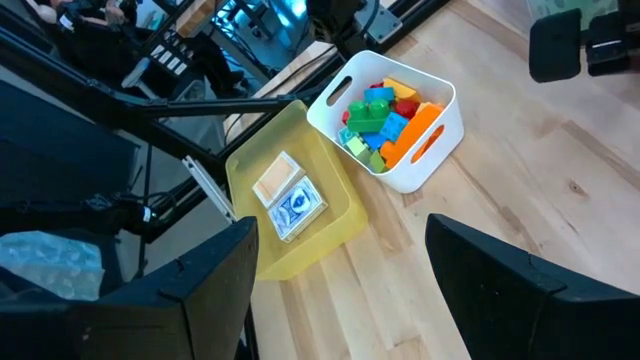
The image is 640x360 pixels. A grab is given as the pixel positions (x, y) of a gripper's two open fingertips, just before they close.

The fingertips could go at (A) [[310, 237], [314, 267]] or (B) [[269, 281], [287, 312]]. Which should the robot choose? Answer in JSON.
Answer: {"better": "A", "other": "off_balance"}

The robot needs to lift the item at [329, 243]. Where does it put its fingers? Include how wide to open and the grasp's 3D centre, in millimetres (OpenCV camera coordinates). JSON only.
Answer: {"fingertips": [[310, 233], [332, 261]], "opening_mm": 57, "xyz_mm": [3, 93, 439]}

